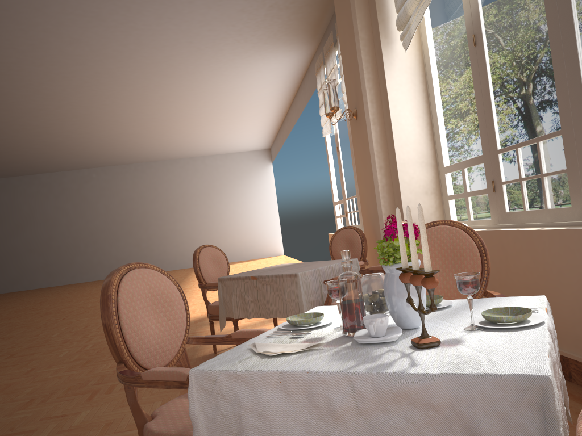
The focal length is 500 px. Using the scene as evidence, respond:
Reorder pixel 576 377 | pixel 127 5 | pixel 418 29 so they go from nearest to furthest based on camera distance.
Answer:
pixel 576 377, pixel 418 29, pixel 127 5

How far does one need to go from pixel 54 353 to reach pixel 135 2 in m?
4.25

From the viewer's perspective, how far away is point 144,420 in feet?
5.31

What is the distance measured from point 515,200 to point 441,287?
4.47 feet

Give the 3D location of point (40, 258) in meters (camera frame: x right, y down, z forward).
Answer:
(-8.79, 1.19, 17.70)

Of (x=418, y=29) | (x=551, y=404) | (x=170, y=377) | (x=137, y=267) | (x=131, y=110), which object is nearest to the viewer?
(x=551, y=404)

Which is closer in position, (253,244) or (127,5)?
(127,5)

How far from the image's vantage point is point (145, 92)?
9.97m

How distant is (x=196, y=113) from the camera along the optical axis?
39.7ft

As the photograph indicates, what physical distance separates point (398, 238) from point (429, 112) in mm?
3321

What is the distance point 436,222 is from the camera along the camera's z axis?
2.23 meters

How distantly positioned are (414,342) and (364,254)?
335cm

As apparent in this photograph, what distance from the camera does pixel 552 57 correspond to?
266 cm

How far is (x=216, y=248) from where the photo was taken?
4.52m

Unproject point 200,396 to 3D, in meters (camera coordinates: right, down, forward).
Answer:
(-0.21, 0.41, 1.19)

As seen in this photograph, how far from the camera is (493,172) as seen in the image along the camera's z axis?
3.38 metres

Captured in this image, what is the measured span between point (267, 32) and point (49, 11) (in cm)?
305

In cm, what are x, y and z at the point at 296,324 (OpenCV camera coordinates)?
(2, 30, 150)

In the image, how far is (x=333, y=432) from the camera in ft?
3.40

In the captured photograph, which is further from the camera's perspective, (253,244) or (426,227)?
(253,244)

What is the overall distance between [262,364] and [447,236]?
4.19ft

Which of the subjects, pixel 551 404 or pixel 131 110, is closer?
pixel 551 404

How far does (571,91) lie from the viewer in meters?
2.55
